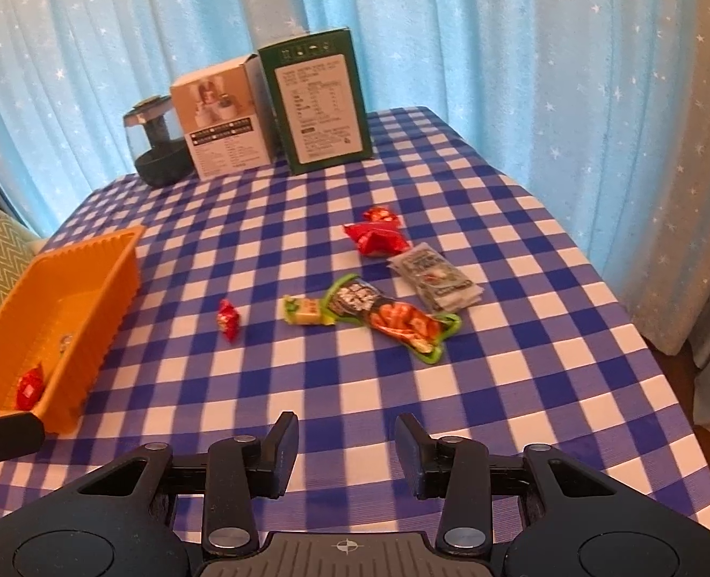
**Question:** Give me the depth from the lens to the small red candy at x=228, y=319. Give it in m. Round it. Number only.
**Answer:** 0.34

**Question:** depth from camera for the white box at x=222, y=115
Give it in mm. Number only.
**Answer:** 590

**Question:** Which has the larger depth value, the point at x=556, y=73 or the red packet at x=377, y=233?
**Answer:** point at x=556, y=73

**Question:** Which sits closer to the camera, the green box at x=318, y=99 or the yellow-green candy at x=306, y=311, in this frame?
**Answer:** yellow-green candy

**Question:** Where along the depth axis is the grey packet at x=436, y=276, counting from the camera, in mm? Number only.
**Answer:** 337

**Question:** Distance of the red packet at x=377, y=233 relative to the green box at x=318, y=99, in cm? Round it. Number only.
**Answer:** 26

